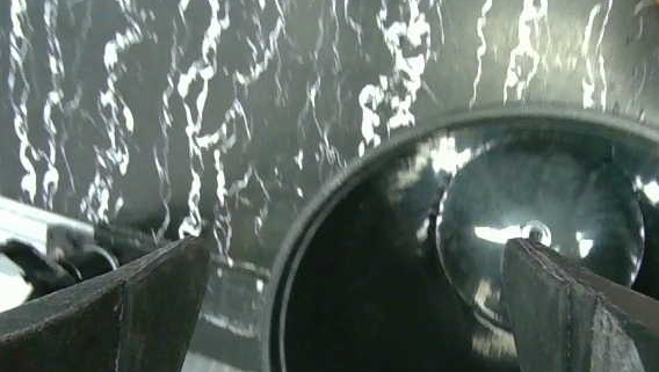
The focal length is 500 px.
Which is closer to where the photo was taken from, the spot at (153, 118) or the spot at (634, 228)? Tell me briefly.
The spot at (634, 228), by the look of it.
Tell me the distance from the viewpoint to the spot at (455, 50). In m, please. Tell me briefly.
About 0.447 m from the camera.
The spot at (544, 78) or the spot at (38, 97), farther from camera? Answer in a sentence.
I'd go with the spot at (38, 97).
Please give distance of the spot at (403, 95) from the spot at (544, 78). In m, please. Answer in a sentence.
I'd say 0.128 m.
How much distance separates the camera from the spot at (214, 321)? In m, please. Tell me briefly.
0.607 m, roughly.
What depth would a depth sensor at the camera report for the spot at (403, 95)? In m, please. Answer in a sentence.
I'd say 0.473 m.
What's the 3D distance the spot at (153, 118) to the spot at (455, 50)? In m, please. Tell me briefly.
Straight line: 0.351 m.
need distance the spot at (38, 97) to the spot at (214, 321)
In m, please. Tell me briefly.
Roughly 0.358 m.
